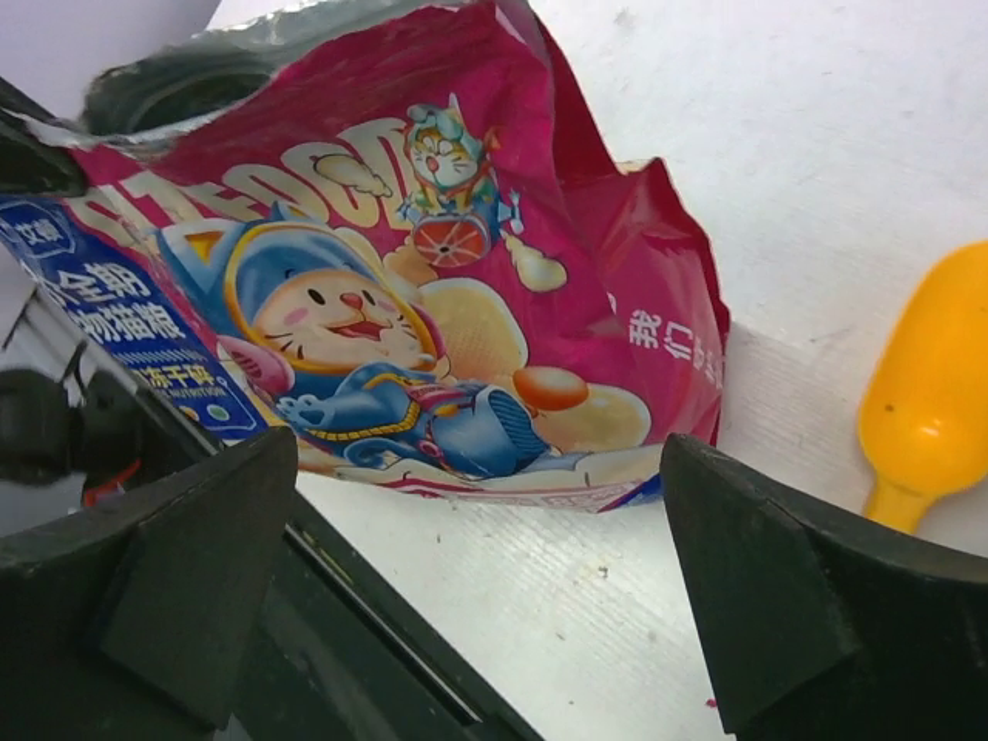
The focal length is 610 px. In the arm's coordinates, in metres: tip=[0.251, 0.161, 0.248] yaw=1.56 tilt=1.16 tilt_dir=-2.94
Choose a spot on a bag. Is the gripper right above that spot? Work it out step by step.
Bag: pixel (406, 240)
Going straight down, the gripper lands at: (610, 475)
Gap right in the image ~ -0.029 m
Gap up in the image ~ 0.064 m
Image right, in the arm's axes = (cos(yaw), sin(yaw)) = (cos(1.56), sin(1.56)) = (0.011, 1.000)
Image up, in the arm's axes = (-sin(yaw), cos(yaw)) = (-1.000, 0.011)
Move = gap right * image right + gap up * image up = -0.029 * (0.011, 1.000) + 0.064 * (-1.000, 0.011) = (-0.064, -0.028) m
Target = tip + move = (0.251, 0.161) + (-0.064, -0.028) = (0.187, 0.133) m
Length of the move = sqrt((-0.064)**2 + (-0.028)**2) = 0.070 m
Lined up (within 0.02 m)? 0.070 >= 0.02, so no
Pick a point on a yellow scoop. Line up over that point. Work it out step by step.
Yellow scoop: pixel (923, 408)
Going straight down, the gripper lands at: (610, 475)
Gap right in the image ~ 0.132 m
Gap up in the image ~ 0.034 m
Image right, in the arm's axes = (cos(yaw), sin(yaw)) = (cos(1.56), sin(1.56)) = (0.011, 1.000)
Image up, in the arm's axes = (-sin(yaw), cos(yaw)) = (-1.000, 0.011)
Move = gap right * image right + gap up * image up = 0.132 * (0.011, 1.000) + 0.034 * (-1.000, 0.011) = (-0.033, 0.132) m
Target = tip + move = (0.251, 0.161) + (-0.033, 0.132) = (0.218, 0.293) m
Length of the move = sqrt((-0.033)**2 + 0.132**2) = 0.136 m
Lined up to begin with (within 0.02 m)? 0.136 >= 0.02, so no
